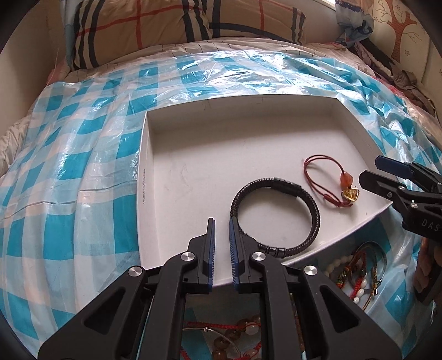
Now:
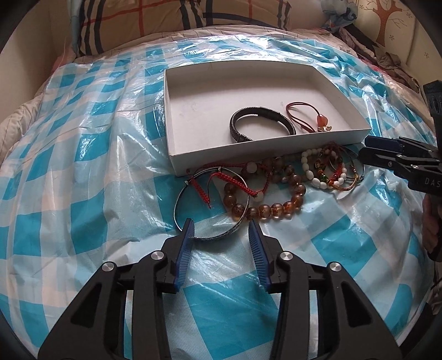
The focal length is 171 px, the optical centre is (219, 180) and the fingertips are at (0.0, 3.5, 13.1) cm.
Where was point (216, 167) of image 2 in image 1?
[203, 328]
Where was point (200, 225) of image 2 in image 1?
out of view
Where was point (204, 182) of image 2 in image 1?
[188, 343]
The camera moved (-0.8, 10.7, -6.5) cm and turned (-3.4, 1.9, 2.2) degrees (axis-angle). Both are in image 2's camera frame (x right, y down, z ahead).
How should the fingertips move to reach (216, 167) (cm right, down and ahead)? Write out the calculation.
Match in image 1: (203, 328)
Lens distortion: too large to triangulate
Depth by eye: about 15.8 cm
Right of the camera = (x - centre x) * depth / focal length = (216 - 219) * 15.8 / 171 = -0.3 cm
Down from the camera = (y - centre y) * depth / focal length = (167 - 180) * 15.8 / 171 = -1.2 cm
Offset = (right, down, depth) - fingertips = (-0.3, -1.2, 15.8) - (0.0, 3.5, 13.1) = (-0.3, -4.7, 2.7) cm
Between the fingers? no
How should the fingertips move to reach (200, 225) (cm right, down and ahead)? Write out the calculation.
Match in image 1: out of view, so can't triangulate
Depth by eye: about 13.5 cm
Right of the camera: about -1.6 cm
Down from the camera: about 3.7 cm
Offset = (right, down, depth) - fingertips = (-1.6, 3.7, 13.5) - (0.0, 3.5, 13.1) = (-1.6, 0.2, 0.4) cm
Between the fingers? yes
